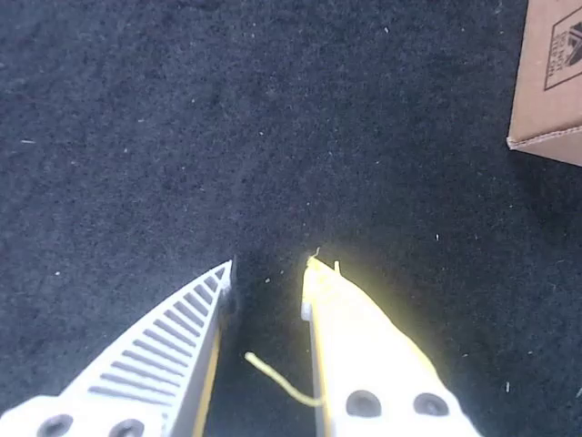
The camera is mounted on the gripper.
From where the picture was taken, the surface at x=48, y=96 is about 132 millimeters away.
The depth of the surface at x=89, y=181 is 132 millimeters.
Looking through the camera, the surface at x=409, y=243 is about 145 millimeters away.
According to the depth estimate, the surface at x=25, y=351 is 128 millimeters from the camera.
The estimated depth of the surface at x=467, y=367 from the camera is 145 millimeters.
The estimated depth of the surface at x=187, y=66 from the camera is 138 millimeters.
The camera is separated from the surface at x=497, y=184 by 150 millimeters.
